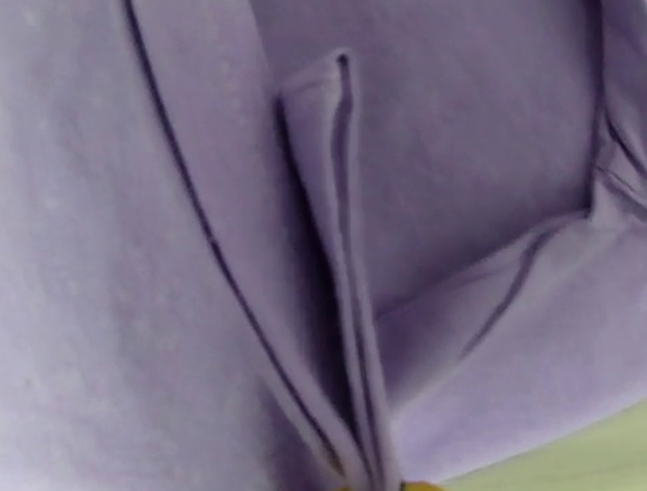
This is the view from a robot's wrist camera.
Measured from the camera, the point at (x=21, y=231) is 14.0cm away.
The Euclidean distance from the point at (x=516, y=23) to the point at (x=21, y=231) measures 14.9cm.
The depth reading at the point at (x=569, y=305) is 15.8cm.
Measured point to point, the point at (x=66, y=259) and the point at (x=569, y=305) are 14.2cm apart.
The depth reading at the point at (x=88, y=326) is 14.5cm.
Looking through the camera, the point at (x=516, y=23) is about 14.9cm away.
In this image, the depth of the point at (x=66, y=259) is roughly 14.3cm.
